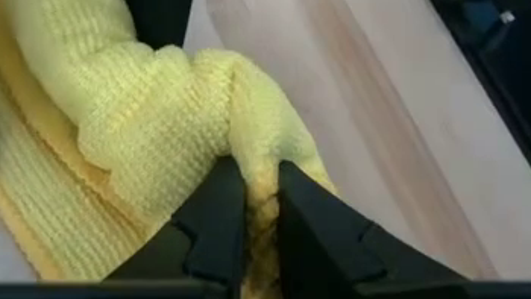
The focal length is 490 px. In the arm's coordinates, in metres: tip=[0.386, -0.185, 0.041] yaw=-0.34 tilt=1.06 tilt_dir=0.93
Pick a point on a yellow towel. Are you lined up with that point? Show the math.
Yellow towel: at (161, 122)
Where the gripper would land, going straight down: (255, 181)
Gap right in the picture ≈ -0.025 m
Gap up in the picture ≈ 0.007 m
Picture right, in the arm's axes = (cos(yaw), sin(yaw)) = (cos(-0.34), sin(-0.34)) = (0.943, -0.333)
Picture up, in the arm's axes = (-sin(yaw), cos(yaw)) = (0.333, 0.943)
Move = gap right · picture right + gap up · picture up = -0.025 · (0.943, -0.333) + 0.007 · (0.333, 0.943) = (-0.021, 0.015) m
Target = tip + move = (0.386, -0.185) + (-0.021, 0.015) = (0.365, -0.170) m
Distance to move = √((-0.021)² + 0.015²) = 0.026 m
Lined up (within 0.02 m)? 0.026 ≥ 0.02, so no
